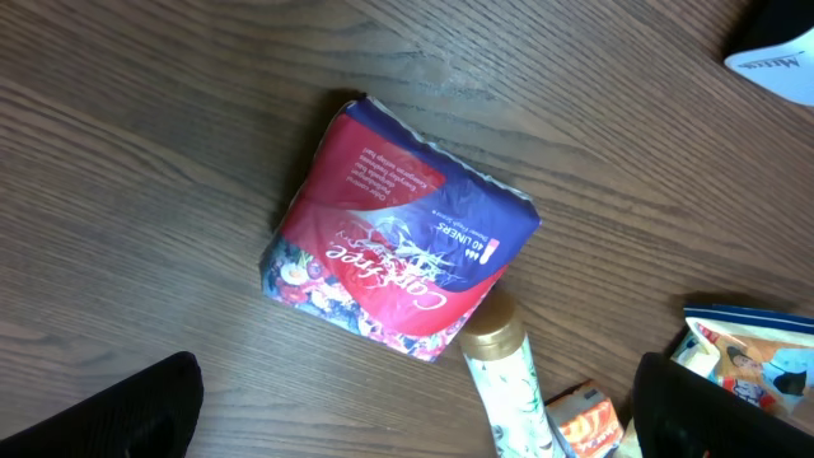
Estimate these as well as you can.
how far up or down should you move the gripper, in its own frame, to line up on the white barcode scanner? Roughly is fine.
6 centimetres up.
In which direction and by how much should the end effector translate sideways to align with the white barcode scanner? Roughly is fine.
21 centimetres right.
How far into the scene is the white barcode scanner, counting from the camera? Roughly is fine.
24 centimetres.
